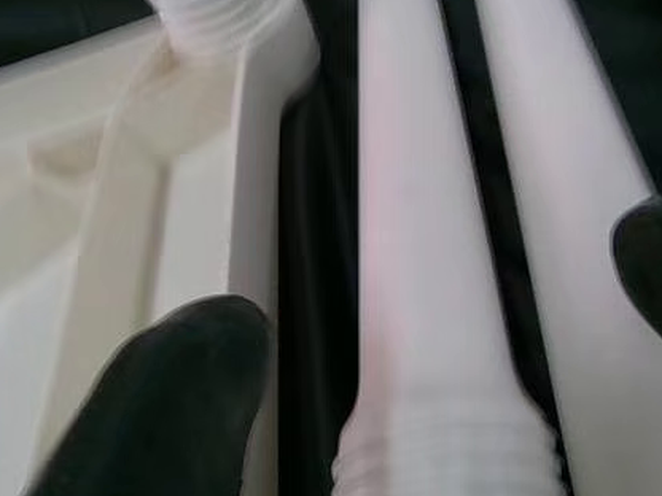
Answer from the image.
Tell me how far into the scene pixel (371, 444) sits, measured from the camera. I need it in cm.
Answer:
Roughly 12.5 centimetres from the viewpoint.
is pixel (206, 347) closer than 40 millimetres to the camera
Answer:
no
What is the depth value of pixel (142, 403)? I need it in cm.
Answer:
Close to 7.0 centimetres.
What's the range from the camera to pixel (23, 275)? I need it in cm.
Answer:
That's 21.8 centimetres.
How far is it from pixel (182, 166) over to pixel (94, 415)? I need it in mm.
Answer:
Best guess: 156 millimetres.
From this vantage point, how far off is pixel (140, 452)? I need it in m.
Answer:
Around 0.068 metres.
